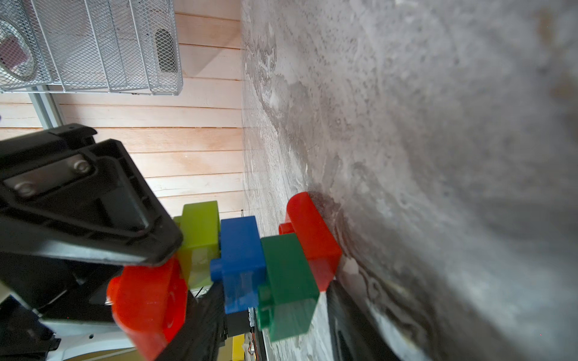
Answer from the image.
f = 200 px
Would a robot that believes the green brick seen at column 199, row 222 is further left than the lego seen at column 290, row 291 in this view be mistaken?
[A] no [B] yes
Answer: [A]
Suppose a toss meant for the green brick seen at column 199, row 222 hit the lego seen at column 290, row 291 instead. Did it go wide to the left or right of the target, as seen by the camera?
[A] right [B] left
Answer: [A]
